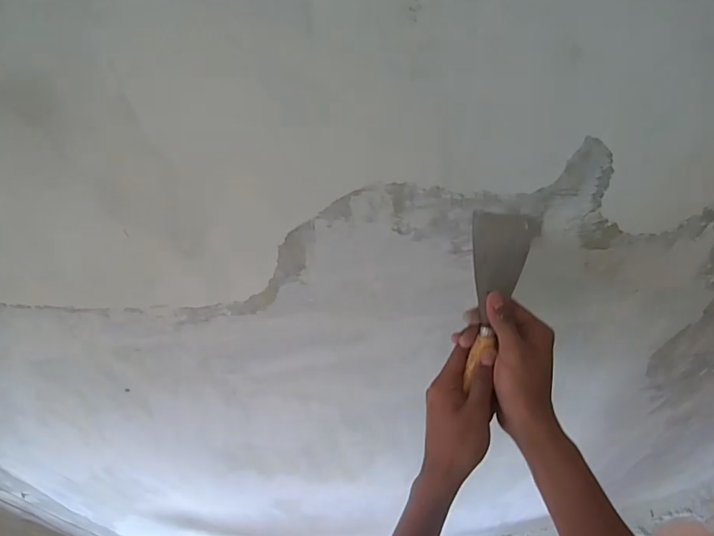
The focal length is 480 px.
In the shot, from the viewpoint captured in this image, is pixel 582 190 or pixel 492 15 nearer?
pixel 492 15

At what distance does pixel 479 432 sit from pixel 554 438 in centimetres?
6.4

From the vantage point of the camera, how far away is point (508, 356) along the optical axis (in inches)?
14.95

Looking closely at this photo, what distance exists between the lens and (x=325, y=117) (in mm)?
334

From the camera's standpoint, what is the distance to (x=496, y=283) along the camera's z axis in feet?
1.334

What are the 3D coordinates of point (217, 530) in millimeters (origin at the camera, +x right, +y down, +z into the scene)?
(-418, 713, 1155)

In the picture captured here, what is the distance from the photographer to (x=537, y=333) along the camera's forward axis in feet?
1.269

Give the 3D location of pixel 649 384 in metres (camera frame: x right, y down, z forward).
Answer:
(0.508, 0.192, 0.699)

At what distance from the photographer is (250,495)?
3.055 ft

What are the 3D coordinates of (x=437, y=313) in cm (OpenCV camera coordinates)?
(8.6, 4.9, 50.7)

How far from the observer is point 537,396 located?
367 millimetres

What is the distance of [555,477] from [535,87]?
31.5 centimetres

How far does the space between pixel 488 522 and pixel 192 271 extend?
1.354m

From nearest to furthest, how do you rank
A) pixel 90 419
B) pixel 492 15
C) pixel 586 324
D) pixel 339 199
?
pixel 492 15
pixel 339 199
pixel 586 324
pixel 90 419

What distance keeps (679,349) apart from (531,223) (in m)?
0.433

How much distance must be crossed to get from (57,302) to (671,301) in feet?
2.443

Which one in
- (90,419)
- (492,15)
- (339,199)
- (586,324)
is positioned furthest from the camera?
(90,419)

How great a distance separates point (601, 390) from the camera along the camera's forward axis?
0.701 metres

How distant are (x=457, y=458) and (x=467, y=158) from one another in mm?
247

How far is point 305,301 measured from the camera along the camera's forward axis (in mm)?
481

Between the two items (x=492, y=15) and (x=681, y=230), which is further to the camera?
(x=681, y=230)

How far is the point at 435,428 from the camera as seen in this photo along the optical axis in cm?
39.2
